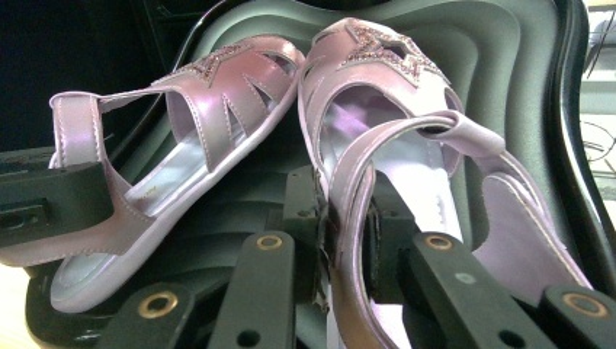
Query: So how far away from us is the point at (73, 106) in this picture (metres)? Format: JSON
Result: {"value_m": 0.129}
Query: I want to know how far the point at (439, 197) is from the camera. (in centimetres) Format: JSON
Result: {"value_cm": 11.7}
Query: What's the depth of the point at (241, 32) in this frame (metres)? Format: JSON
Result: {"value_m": 0.264}
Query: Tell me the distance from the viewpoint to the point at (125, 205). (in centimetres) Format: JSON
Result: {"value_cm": 13.6}
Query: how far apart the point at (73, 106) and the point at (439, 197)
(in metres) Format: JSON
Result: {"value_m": 0.150}
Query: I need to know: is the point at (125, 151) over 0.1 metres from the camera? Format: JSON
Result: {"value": true}
